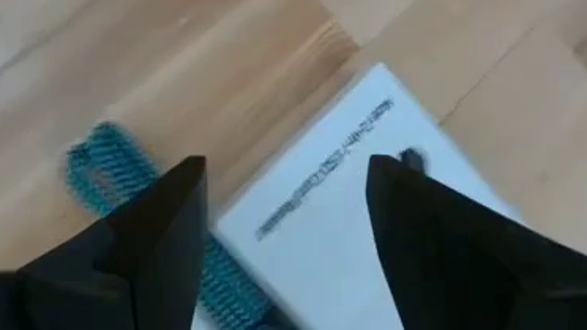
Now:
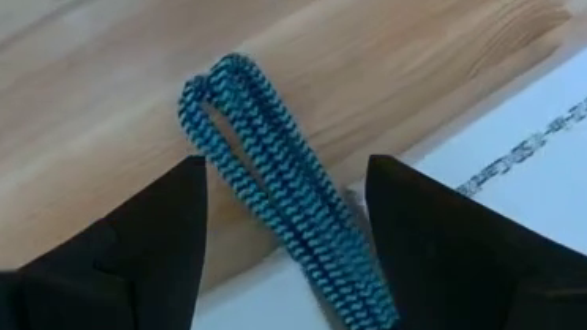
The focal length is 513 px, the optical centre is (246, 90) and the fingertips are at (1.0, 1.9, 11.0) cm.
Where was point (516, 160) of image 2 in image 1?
[326, 172]
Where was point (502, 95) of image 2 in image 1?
[314, 119]
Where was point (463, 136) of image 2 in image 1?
[285, 161]
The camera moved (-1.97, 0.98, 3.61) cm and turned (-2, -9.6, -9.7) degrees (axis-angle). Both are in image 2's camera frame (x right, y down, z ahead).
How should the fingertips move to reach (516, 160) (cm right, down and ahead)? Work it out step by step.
In image 1: (326, 172)
Lens distortion: small
Corrected for the turn = (326, 172) rotated by (2, 9.6, 9.7) degrees = (402, 177)
Disparity in x = 402 − 516 = -114 px
Pixels from centre = 402 − 246 = 156 px
Depth = (focal length × move right − pixels from centre × move ahead) / disparity = (513 × (-1.97) − 156 × 3.61) / (-114) = (-1010.61 − 563.16) / (-114) = -1573.77 / (-114) = 13.8 cm
Right of the camera = (x − centre x) × depth / focal length = (516 − 246) × 13.8 / 513 = 7.3 cm
Down from the camera = (y − centre y) × depth / focal length = (160 − 90) × 13.8 / 513 = 1.9 cm
From the fingertips = (right, down, depth) − fingertips = (7.3, 1.9, 13.8) − (1.0, 1.9, 11.0) = (6.3, 0.0, 2.8) cm
Between the fingers? no
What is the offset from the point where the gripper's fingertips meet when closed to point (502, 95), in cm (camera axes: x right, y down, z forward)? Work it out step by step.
In image 1: (314, 119)
Lens distortion: small
Corrected for the turn = (314, 119) rotated by (2, 9.6, 9.7) degrees = (399, 121)
Disparity in x = 399 − 502 = -103 px
Pixels from centre = 399 − 246 = 153 px
Depth = (focal length × move right − pixels from centre × move ahead) / disparity = (513 × (-1.97) − 153 × 3.61) / (-103) = (-1010.61 − 552.33) / (-103) = -1562.94 / (-103) = 15.2 cm
Right of the camera = (x − centre x) × depth / focal length = (502 − 246) × 15.2 / 513 = 7.6 cm
Down from the camera = (y − centre y) × depth / focal length = (95 − 90) × 15.2 / 513 = 0.1 cm
From the fingertips = (right, down, depth) − fingertips = (7.6, 0.1, 15.2) − (1.0, 1.9, 11.0) = (6.6, -1.8, 4.2) cm
Between the fingers? no
